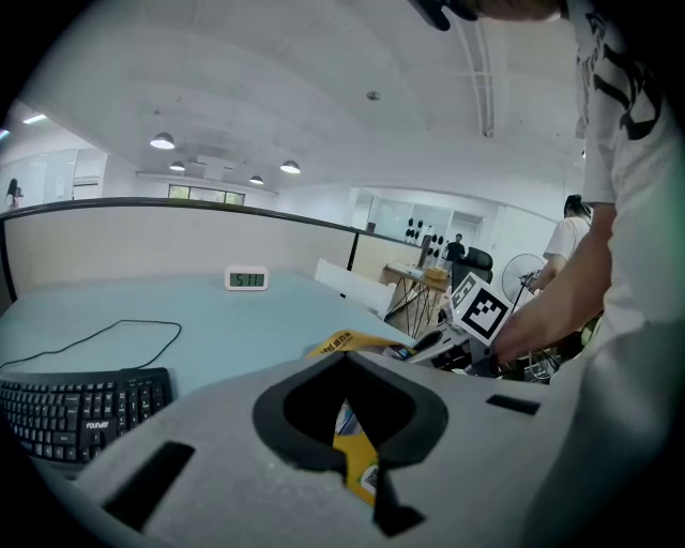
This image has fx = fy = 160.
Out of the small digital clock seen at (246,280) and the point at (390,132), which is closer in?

The small digital clock seen at (246,280)

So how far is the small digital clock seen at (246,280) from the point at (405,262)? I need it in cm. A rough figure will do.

191 cm

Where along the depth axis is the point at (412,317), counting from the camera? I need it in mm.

2201 mm

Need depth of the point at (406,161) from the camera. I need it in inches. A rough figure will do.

114 in

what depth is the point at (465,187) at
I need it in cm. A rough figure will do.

226 cm

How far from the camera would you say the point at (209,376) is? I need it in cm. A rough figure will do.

19 cm

